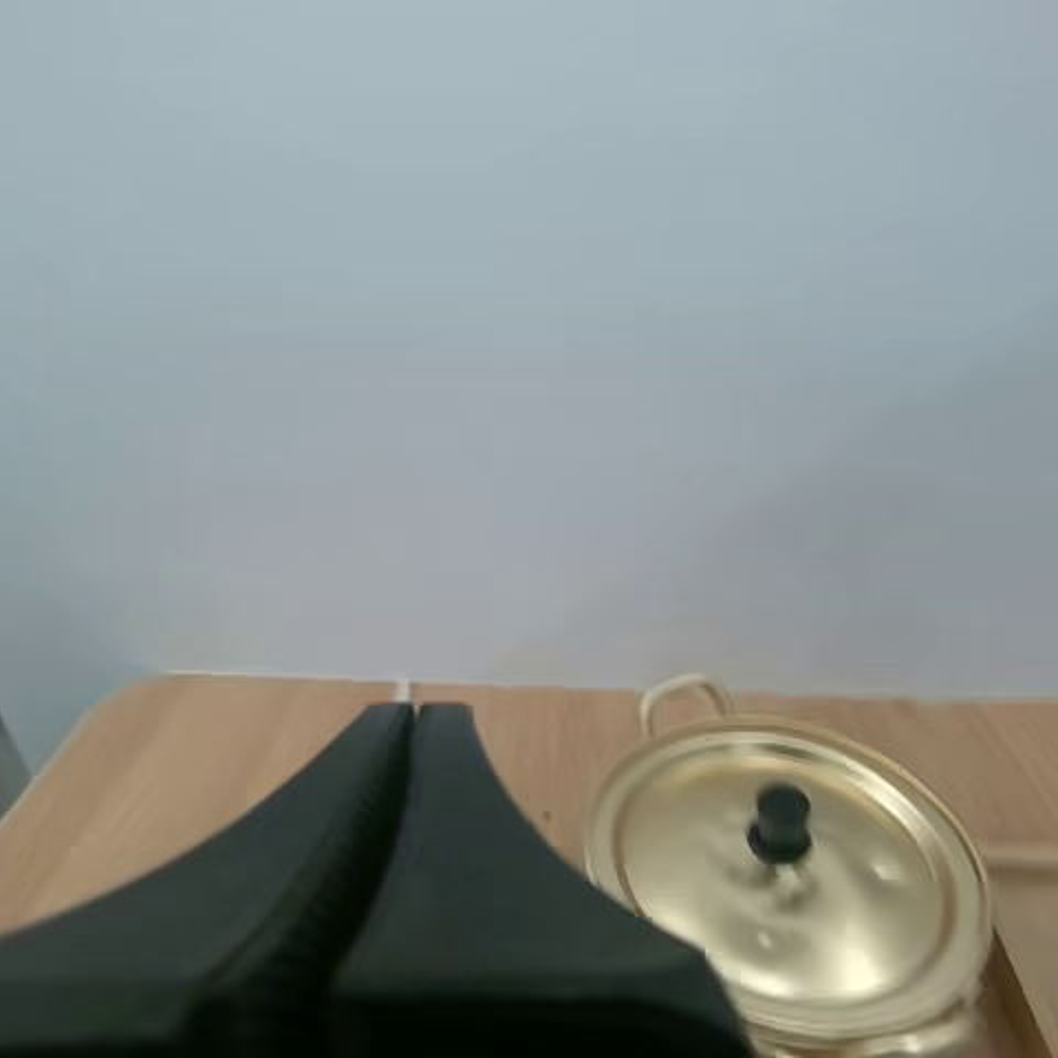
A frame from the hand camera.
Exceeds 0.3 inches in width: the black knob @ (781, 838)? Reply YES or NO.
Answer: YES
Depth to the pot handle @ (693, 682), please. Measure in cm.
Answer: I'd estimate 56.2 centimetres.
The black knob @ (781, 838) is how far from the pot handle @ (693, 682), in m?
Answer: Somewhere around 0.213 metres.
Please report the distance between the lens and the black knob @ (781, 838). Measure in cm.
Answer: I'd say 35.1 centimetres.
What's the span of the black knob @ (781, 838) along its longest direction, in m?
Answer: Maybe 0.032 metres.
